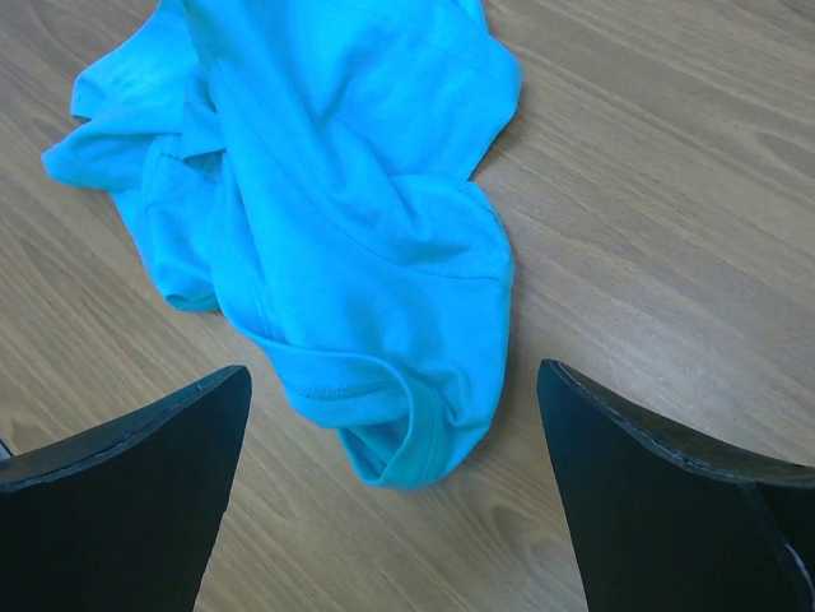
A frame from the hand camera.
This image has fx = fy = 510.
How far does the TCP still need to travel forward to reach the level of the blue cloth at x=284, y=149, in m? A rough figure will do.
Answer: 0.11
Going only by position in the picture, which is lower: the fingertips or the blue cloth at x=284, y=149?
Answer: the fingertips
